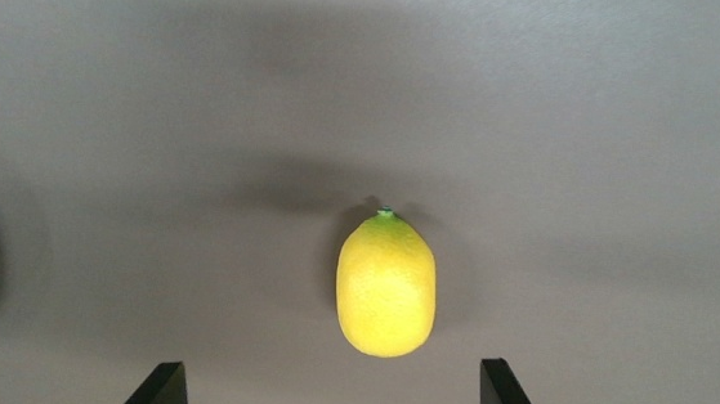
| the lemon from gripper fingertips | 10.8 centimetres. |
